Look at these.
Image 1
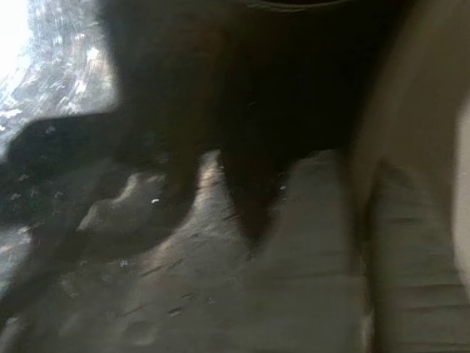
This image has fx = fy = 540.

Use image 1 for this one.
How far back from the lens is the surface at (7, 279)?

about 137 mm

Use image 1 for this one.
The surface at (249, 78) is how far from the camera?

about 141 mm

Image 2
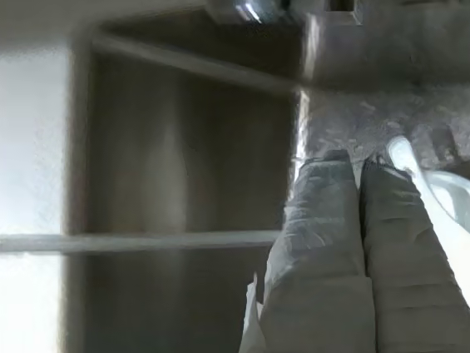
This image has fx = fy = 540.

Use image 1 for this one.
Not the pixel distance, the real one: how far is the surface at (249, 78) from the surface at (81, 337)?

about 83 mm

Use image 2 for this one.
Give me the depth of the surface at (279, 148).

about 494 mm

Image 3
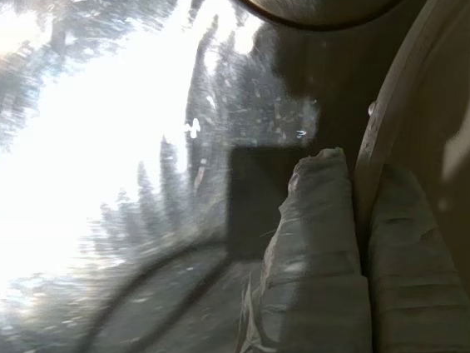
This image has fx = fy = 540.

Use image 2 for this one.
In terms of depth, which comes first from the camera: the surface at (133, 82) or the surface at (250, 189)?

the surface at (133, 82)

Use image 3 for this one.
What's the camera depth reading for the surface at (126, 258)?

about 259 mm

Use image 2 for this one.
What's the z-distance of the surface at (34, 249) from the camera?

about 397 mm

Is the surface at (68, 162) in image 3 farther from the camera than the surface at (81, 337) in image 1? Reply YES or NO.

YES

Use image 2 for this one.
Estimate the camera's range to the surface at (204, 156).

about 453 mm

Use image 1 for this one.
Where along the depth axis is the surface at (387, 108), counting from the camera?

about 143 mm

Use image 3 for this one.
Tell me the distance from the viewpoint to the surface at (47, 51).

about 241 mm

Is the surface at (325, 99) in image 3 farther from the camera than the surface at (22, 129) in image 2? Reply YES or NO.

NO

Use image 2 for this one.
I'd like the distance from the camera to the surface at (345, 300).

about 82 mm

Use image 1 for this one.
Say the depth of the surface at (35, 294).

about 142 mm

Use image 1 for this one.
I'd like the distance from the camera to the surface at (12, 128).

about 127 mm

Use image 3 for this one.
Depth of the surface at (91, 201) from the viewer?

about 254 mm

